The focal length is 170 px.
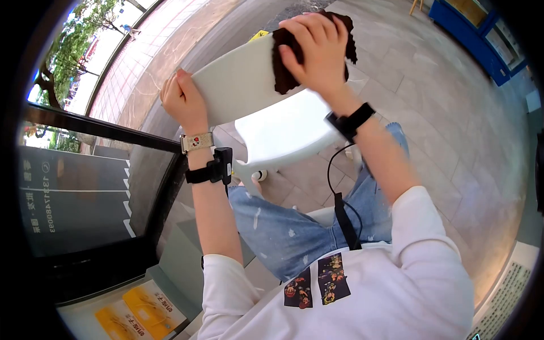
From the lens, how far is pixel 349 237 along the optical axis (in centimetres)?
39.8

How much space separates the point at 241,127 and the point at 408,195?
58.7 centimetres

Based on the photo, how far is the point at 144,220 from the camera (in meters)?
1.30

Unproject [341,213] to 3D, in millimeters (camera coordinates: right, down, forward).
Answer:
(165, 114, 479)

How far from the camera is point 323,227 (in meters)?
0.49

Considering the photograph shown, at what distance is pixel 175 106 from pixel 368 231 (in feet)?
1.64

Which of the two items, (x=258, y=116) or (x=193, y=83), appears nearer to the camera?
(x=193, y=83)

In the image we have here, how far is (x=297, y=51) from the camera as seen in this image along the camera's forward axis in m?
0.18

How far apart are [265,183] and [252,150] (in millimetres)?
534

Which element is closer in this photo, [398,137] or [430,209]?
[430,209]

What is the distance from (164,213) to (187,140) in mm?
1441

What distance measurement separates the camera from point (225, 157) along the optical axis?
1.020ft

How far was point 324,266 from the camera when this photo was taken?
0.30 metres

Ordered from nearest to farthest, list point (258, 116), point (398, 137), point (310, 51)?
point (310, 51), point (398, 137), point (258, 116)

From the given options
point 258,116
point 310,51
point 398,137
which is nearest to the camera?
point 310,51

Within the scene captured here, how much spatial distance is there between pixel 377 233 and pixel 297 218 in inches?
9.51

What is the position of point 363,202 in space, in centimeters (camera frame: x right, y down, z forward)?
(22.2, 8.0, 45.3)

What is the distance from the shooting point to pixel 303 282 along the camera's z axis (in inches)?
10.28

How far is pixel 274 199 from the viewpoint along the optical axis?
1.04m

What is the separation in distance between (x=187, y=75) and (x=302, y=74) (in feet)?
0.51

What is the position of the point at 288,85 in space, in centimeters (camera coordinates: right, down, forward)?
(0.6, -13.5, 24.1)

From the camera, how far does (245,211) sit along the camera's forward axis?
530mm
